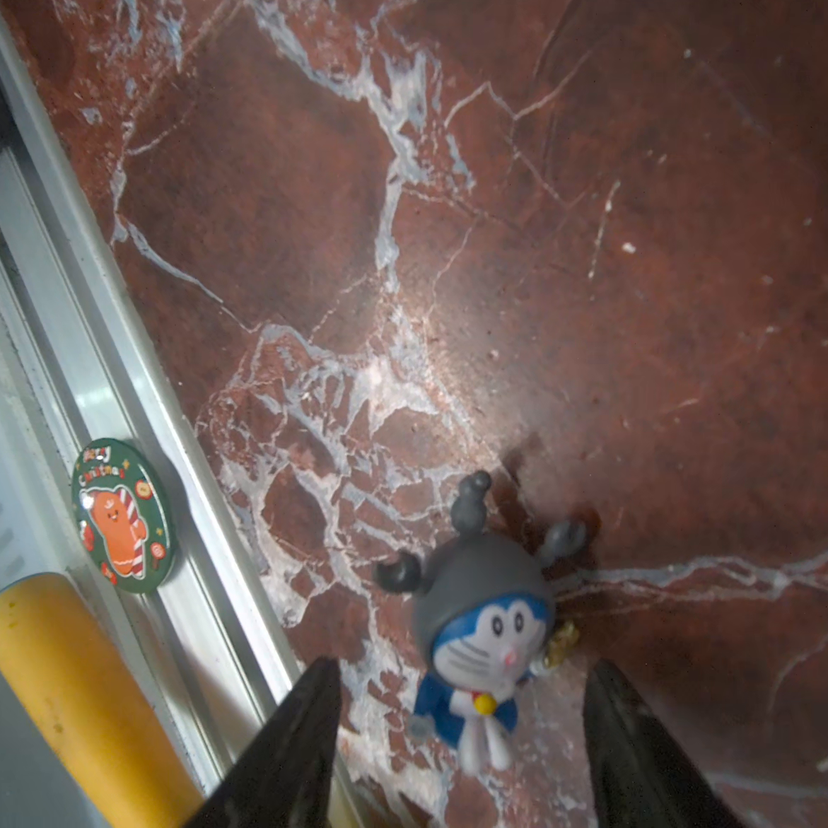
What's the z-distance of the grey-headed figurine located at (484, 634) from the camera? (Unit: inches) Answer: 3.4 inches
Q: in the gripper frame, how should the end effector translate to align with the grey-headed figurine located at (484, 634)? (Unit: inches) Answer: Right by 0.2 inches, then up by 0.6 inches
